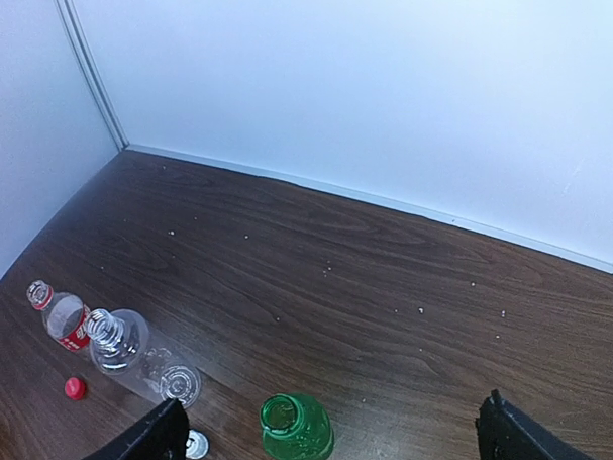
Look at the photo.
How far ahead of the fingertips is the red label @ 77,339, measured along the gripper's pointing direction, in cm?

Roughly 18.4 centimeters.

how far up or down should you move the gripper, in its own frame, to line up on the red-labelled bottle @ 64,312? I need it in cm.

It's 11.1 centimeters down in the gripper's frame.

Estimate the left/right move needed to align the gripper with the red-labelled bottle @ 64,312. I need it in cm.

About 30.4 centimeters to the left.

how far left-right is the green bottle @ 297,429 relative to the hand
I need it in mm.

Just about 22 millimeters to the left.

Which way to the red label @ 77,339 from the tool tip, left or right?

My answer: left.

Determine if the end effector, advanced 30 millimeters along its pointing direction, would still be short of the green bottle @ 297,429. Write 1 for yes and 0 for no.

1

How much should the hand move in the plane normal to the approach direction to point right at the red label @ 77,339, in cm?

It's 30.2 centimeters to the left and 15.0 centimeters down.

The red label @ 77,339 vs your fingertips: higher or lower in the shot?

The red label @ 77,339 is higher in the shot.

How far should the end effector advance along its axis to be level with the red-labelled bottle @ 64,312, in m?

It's 0.183 meters.

